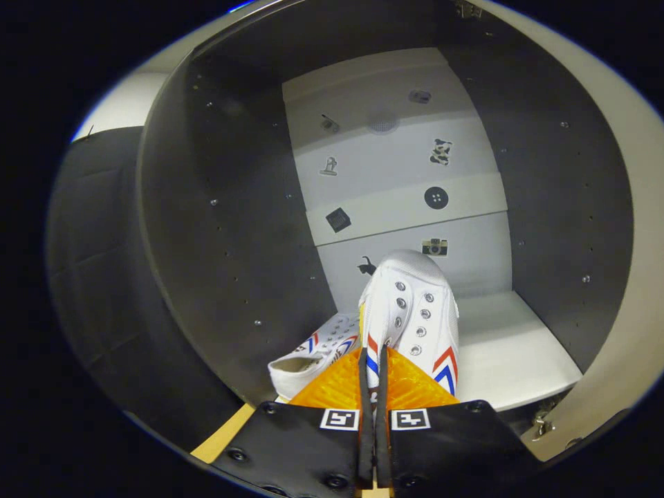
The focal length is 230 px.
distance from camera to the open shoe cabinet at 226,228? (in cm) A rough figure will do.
About 23 centimeters.
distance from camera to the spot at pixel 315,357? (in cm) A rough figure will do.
About 22 centimeters.
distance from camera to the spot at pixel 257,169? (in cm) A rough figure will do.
About 29 centimeters.
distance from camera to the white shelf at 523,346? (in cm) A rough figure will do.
About 16 centimeters.
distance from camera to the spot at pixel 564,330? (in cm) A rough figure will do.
About 13 centimeters.
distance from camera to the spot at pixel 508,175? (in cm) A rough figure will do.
About 23 centimeters.
